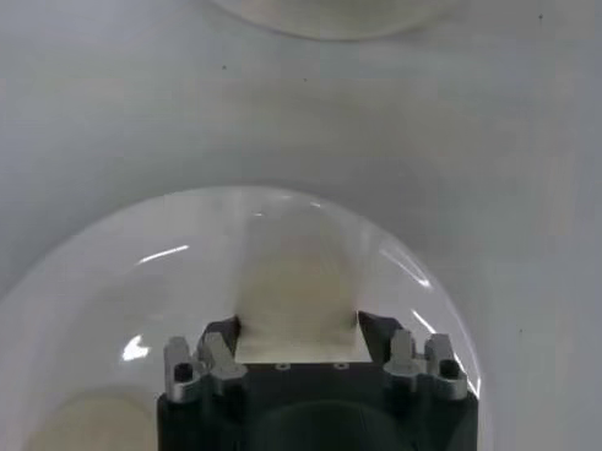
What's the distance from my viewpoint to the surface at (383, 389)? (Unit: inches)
6.0 in
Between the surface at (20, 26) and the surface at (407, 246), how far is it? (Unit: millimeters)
272 mm
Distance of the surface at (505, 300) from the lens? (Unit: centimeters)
29.1 cm
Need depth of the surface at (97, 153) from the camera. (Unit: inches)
9.3 in
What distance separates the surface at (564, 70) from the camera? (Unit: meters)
0.304 m
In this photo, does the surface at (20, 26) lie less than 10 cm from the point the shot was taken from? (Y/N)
N
